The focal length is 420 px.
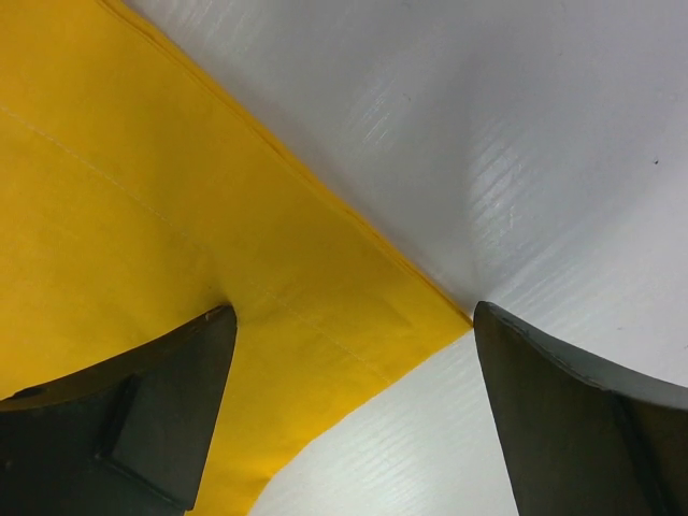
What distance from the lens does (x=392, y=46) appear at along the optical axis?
0.11 metres

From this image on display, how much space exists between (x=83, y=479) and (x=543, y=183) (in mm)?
132

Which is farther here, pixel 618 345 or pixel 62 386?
pixel 618 345

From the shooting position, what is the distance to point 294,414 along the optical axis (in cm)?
17.7

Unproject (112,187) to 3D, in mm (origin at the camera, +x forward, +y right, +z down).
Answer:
(124, -70, -21)

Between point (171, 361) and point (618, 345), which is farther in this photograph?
point (618, 345)

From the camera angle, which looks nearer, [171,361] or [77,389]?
[77,389]

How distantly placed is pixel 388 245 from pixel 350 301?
0.081 ft

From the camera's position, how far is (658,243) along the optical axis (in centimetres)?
13.8

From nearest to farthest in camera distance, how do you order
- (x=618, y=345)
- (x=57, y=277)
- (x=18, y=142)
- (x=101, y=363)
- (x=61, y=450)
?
(x=61, y=450) < (x=101, y=363) < (x=18, y=142) < (x=57, y=277) < (x=618, y=345)

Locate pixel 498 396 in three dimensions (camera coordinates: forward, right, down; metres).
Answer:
(0.121, 0.043, 0.040)

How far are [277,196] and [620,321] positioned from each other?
133 millimetres

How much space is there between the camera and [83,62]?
0.11 meters

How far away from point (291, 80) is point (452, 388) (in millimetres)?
131

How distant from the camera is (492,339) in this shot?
12.6cm

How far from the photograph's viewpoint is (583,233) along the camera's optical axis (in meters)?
0.14

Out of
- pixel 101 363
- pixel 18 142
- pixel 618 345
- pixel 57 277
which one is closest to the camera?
pixel 101 363

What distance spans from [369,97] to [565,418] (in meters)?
0.09

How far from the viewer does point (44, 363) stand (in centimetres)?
15.9

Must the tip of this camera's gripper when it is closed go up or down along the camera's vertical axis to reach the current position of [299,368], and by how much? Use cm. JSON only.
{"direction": "down", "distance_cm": 2.3}

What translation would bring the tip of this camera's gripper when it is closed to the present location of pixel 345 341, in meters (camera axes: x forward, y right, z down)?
(0.007, -0.002, 0.011)

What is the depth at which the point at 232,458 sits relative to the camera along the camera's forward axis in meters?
0.19

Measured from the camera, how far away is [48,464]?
0.06m

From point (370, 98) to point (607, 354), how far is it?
0.14 m

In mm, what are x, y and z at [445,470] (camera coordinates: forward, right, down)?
(203, 47, 103)

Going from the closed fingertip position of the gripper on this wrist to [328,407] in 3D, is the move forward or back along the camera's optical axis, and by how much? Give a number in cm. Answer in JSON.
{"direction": "forward", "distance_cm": 2.6}

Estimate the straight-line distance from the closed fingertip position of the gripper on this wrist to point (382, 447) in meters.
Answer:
0.08
